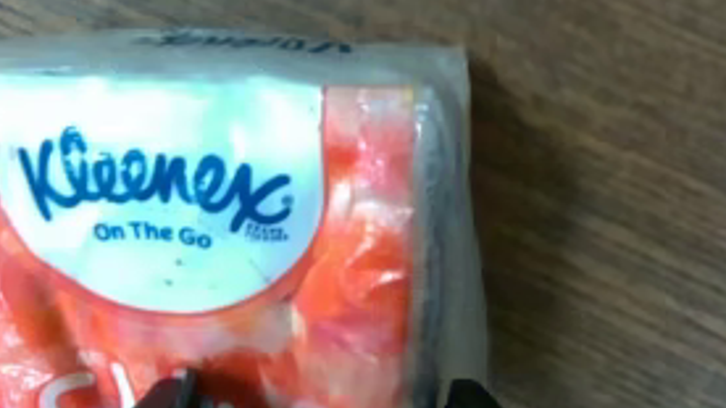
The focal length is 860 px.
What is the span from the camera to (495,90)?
0.319ft

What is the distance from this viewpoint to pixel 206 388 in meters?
0.090

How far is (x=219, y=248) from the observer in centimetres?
8.5

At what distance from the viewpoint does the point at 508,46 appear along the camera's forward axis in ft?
0.314

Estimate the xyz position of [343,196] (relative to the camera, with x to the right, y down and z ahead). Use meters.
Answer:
(-0.002, -0.001, 0.081)

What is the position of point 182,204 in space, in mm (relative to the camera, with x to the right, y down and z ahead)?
(-18, 0, 84)

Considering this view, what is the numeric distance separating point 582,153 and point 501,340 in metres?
0.025

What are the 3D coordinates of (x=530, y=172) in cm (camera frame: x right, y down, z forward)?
(1.9, -0.4, 9.9)

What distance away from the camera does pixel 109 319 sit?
0.298ft

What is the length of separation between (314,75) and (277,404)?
1.32 inches

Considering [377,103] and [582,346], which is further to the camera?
[582,346]

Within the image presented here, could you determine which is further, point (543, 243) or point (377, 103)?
point (543, 243)

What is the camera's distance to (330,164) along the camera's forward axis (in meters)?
0.080

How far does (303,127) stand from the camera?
0.079m

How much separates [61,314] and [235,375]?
0.020 meters

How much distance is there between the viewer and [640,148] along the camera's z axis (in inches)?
3.75

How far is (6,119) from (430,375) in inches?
1.97

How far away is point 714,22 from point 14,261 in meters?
0.078

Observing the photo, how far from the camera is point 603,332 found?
0.102 m

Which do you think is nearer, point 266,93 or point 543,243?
point 266,93
